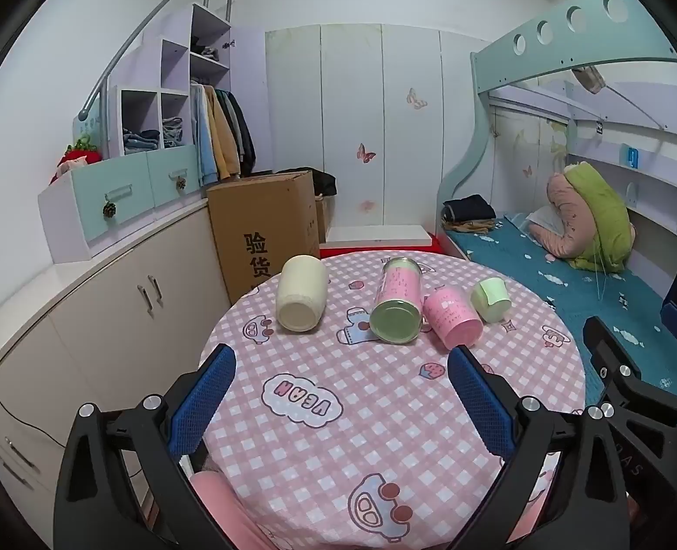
> Are the camera and point (549,172) separated by more than 0.9 m? Yes or no?
yes
> Are the camera and point (239,264) separated by more than 3 m? Yes or no?
no
> Are the camera and point (310,464) separated by more than 0.1 m? Yes or no?
yes
> Are the camera and point (253,256) separated by more than 1.6 m? Yes or no?
no
> Are the camera and point (338,268) separated by more than 0.83 m? Yes or no?
no
> Are the camera and point (253,87) separated by more than 2 m? Yes or no?
no
